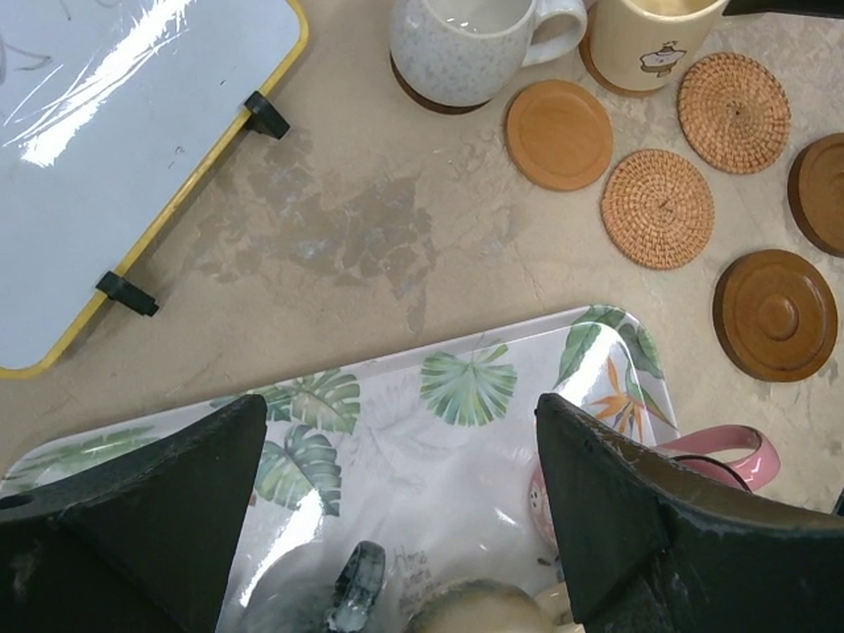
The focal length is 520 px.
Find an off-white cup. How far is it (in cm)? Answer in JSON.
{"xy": [458, 49], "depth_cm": 31.0}
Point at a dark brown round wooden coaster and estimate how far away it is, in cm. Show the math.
Position in the image: (774, 315)
Opposite edges: (776, 249), (776, 380)
Apparent size = 380 - 249 = 131 px
Physical size ≈ 10.8 cm
Depth = focal length × physical size / apparent size = 520 × 10.8 / 131 = 42.9 cm
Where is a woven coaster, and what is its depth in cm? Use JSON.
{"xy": [733, 104], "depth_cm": 43.4}
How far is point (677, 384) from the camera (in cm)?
40.3
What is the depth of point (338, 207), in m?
0.371
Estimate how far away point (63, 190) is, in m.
0.290
